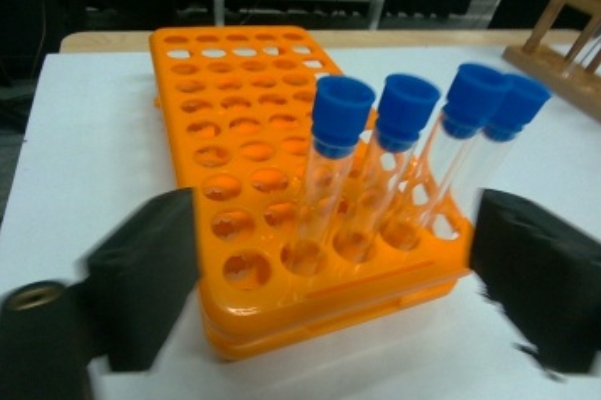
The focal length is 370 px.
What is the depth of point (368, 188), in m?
0.127
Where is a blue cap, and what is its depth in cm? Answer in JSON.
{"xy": [411, 95], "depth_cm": 10.5}
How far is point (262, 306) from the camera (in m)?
0.128
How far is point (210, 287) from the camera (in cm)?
13.1
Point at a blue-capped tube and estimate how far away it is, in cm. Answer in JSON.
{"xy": [343, 95], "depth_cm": 9.9}
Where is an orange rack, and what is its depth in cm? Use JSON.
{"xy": [237, 73], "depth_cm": 24.1}
